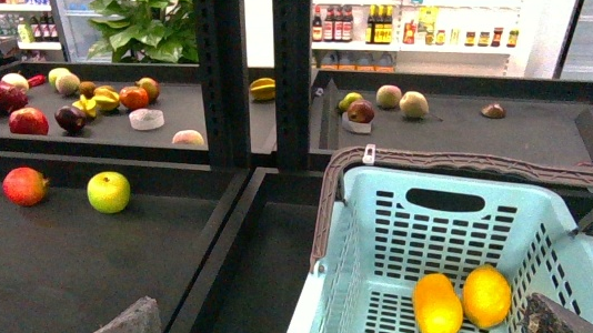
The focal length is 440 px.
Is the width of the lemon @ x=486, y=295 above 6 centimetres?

Yes.

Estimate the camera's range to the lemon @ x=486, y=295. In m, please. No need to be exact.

0.60 metres.

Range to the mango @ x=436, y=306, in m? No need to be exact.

0.59 metres.

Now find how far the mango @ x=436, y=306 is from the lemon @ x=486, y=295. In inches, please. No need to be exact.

3 inches.

